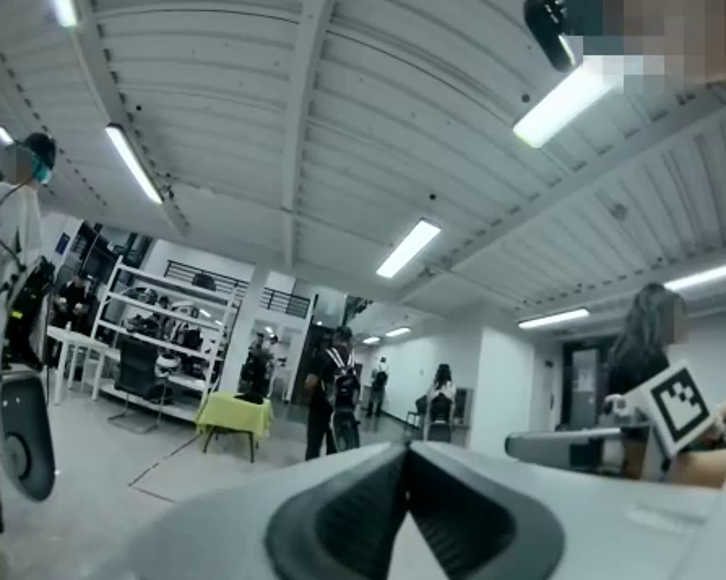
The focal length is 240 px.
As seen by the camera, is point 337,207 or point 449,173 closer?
point 449,173

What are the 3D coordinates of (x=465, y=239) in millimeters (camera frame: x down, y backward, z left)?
(-695, -3075, -1336)

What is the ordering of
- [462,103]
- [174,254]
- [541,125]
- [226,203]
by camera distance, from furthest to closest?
[174,254]
[226,203]
[462,103]
[541,125]

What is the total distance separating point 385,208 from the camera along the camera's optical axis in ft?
9.64

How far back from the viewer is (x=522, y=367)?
426.9 cm

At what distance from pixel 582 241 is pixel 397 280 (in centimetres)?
313.4

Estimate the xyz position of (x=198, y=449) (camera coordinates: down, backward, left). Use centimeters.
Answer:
(185.4, -237.2, 207.8)

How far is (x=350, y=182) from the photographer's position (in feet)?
8.76

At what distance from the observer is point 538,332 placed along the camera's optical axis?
4.67m

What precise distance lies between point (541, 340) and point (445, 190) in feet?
14.59

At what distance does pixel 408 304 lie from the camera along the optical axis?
16.835ft

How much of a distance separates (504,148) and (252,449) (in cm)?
415.2

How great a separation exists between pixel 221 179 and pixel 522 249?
4.00 m

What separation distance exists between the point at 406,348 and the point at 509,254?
4.14 meters

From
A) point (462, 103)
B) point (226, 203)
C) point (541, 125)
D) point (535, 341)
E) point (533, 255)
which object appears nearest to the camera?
point (541, 125)

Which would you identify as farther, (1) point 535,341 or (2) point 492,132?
(1) point 535,341

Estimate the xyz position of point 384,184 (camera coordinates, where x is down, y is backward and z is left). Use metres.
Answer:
(-1.148, -2.591, -0.211)

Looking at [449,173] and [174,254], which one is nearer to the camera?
[449,173]

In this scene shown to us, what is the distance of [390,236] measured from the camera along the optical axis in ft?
11.28

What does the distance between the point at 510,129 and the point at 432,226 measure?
1.08 metres

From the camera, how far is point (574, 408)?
13.441 feet

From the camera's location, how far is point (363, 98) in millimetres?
1751

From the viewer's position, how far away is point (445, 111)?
167.0 cm
